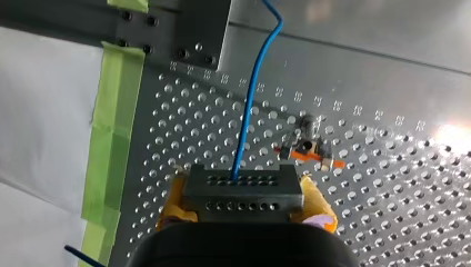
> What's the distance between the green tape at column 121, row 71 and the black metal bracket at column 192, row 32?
95 mm.
